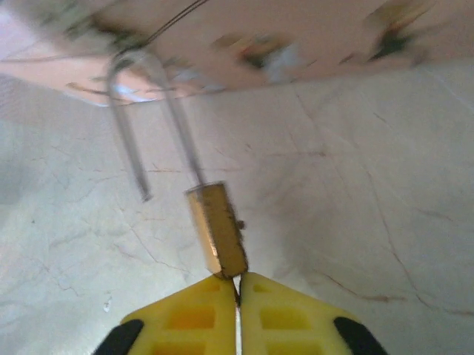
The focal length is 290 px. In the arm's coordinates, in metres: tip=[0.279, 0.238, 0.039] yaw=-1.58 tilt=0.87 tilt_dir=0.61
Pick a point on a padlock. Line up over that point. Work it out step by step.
Padlock: at (216, 230)
Where the gripper would land: (279, 278)
Error right in the picture ≈ 0.005 m, after correcting for the viewing angle (in raw pixels, the point is left of the landing spot)
Error up in the picture ≈ 0.017 m
Picture right, in the arm's axes = (cos(yaw), sin(yaw)) = (cos(-1.58), sin(-1.58)) = (-0.009, -1.000)
Picture up, in the arm's axes = (-sin(yaw), cos(yaw)) = (1.000, -0.009)
Move = error right × picture right + error up × picture up = 0.005 × (-0.009, -1.000) + 0.017 × (1.000, -0.009) = (0.017, -0.005) m
New position = tip + move = (0.279, 0.238) + (0.017, -0.005) = (0.296, 0.233) m
Length of the move = √(0.017² + (-0.005)²) = 0.018 m
Already lined up (within 0.02 m)? 0.018 < 0.02, so yes
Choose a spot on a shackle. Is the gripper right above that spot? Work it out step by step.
Shackle: at (183, 136)
Where the gripper would land: (279, 278)
Error right in the picture ≈ -0.054 m
Error up in the picture ≈ 0.071 m
Picture right, in the arm's axes = (cos(yaw), sin(yaw)) = (cos(-1.58), sin(-1.58)) = (-0.009, -1.000)
Picture up, in the arm's axes = (-sin(yaw), cos(yaw)) = (1.000, -0.009)
Move = error right × picture right + error up × picture up = -0.054 × (-0.009, -1.000) + 0.071 × (1.000, -0.009) = (0.071, 0.053) m
New position = tip + move = (0.279, 0.238) + (0.071, 0.053) = (0.350, 0.291) m
Length of the move = √(0.071² + 0.053²) = 0.089 m
Lined up (within 0.02 m)? 0.089 ≥ 0.02, so no
